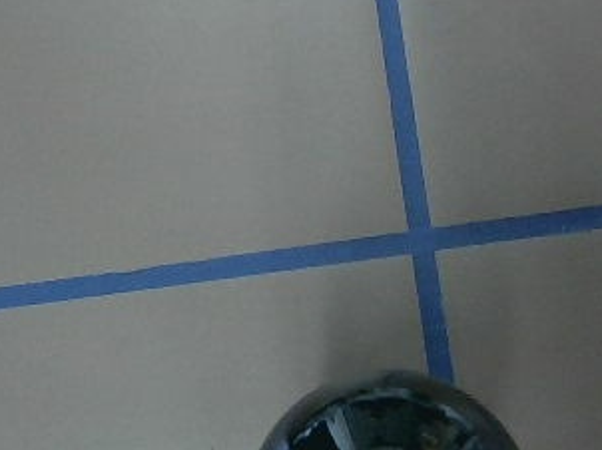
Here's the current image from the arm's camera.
From the camera, how far is the spot at (x=573, y=222)? In mm, please. Seen from the camera, the spot at (x=573, y=222) lies at a depth of 389 mm.
Find the distance between the spot at (x=573, y=222) and the spot at (x=54, y=389). In mm, please. The spot at (x=573, y=222) and the spot at (x=54, y=389) sit about 231 mm from each other.
Camera-to-spot at (x=172, y=32) range? In mm, please. The spot at (x=172, y=32) is at a depth of 425 mm.
At what distance from the camera does the spot at (x=397, y=176) appear? In mm, please. The scene depth at the spot at (x=397, y=176) is 400 mm.
Give me the direct distance from the spot at (x=172, y=32) to the spot at (x=397, y=176). In mm, please. A straight line from the spot at (x=172, y=32) to the spot at (x=397, y=176) would be 124 mm long.
What distance is the spot at (x=549, y=34) from the camera at? In mm, please. The camera is separated from the spot at (x=549, y=34) by 407 mm.
